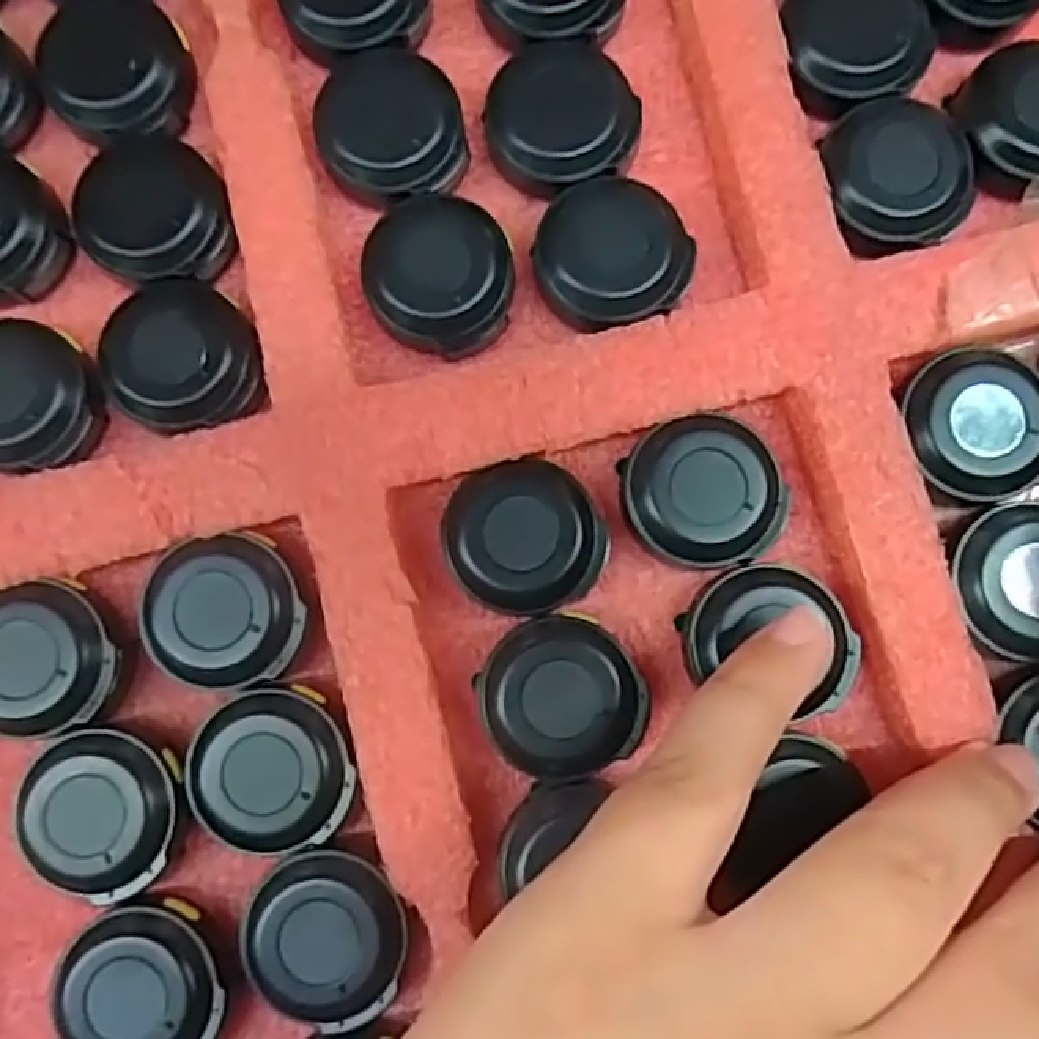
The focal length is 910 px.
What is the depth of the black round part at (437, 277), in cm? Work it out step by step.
Opposite edges: (444, 194), (444, 359)
True span ≈ 3.3 cm
Span in the image = 359 - 194 = 165 px
Distance = focal length * true span / span in the image = 910 * 3.3 / 165 = 18.2 cm
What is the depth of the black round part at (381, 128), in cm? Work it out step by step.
Opposite edges: (384, 48), (384, 208)
True span ≈ 3.2 cm
Span in the image = 208 - 48 = 160 px
Distance = focal length * true span / span in the image = 910 * 3.2 / 160 = 18.2 cm
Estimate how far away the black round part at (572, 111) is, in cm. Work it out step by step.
Opposite edges: (483, 120), (642, 120)
True span ≈ 3.2 cm
Span in the image = 642 - 483 = 159 px
Distance = focal length * true span / span in the image = 910 * 3.2 / 159 = 18.3 cm
